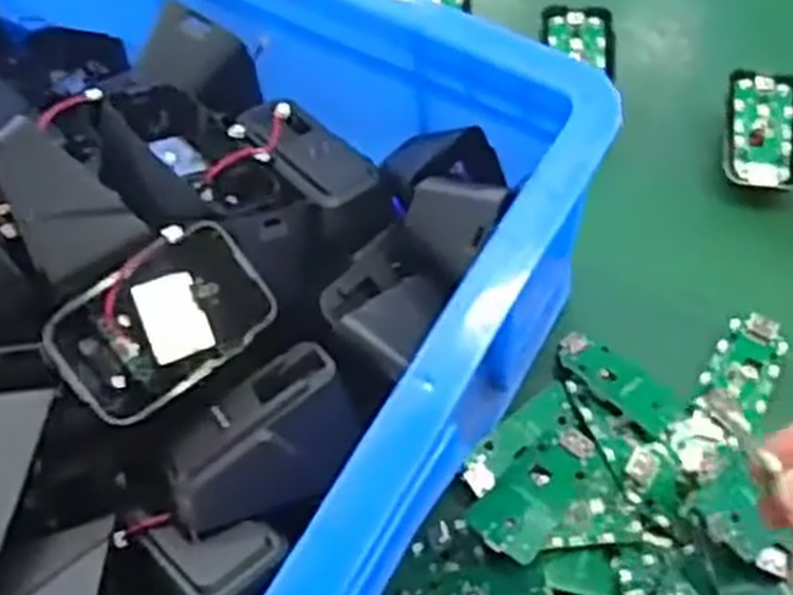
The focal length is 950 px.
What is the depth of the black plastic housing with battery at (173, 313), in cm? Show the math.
Edge pixels: (70, 389), (248, 258)
Real size ≈ 7.6 cm
Size in the image = sqrt((248 - 70)^2 + (389 - 258)^2) = 221 px
Distance from the camera = focal length * real size / size in the image = 950 * 7.6 / 221 = 32.7 cm
